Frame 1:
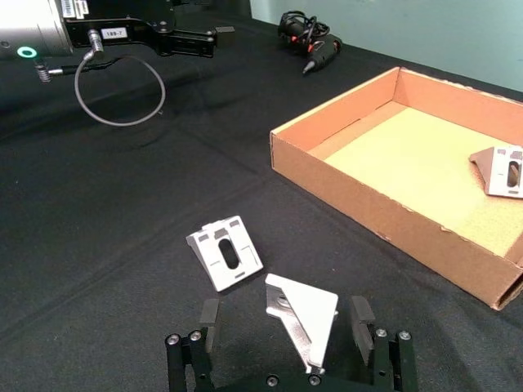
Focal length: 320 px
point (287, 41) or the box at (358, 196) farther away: point (287, 41)
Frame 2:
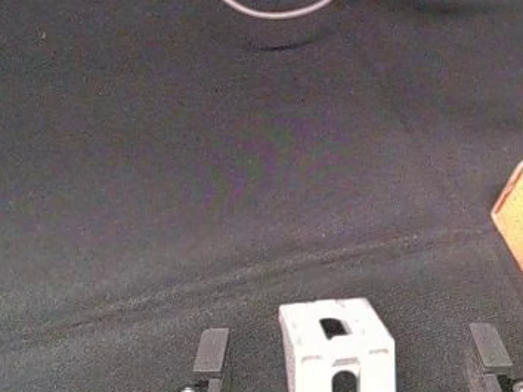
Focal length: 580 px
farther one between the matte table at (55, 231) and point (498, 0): point (498, 0)
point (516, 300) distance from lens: 23.8 cm
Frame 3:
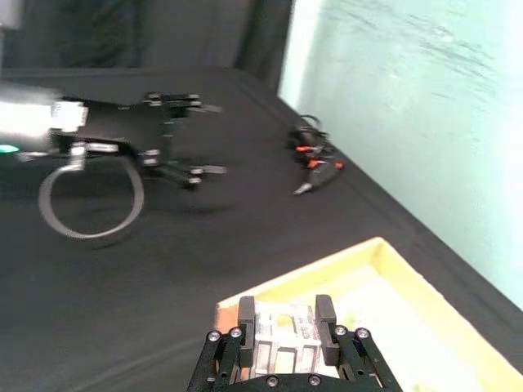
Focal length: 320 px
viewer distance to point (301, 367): 13.6 cm
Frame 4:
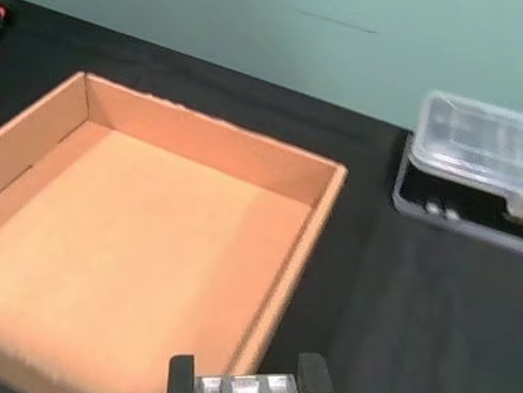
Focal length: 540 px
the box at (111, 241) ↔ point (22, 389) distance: 10.3 cm
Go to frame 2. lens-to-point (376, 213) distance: 25.9 cm
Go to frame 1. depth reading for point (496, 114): 31.7 cm
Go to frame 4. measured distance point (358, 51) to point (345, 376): 53.3 cm
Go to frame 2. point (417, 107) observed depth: 29.6 cm
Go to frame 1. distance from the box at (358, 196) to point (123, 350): 18.2 cm
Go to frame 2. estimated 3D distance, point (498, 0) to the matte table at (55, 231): 29.1 cm
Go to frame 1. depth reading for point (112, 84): 45.5 cm
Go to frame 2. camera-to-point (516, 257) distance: 24.8 cm
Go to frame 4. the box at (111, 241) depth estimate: 32.1 cm
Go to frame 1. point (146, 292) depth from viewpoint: 21.3 cm
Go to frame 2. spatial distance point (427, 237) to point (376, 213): 2.5 cm
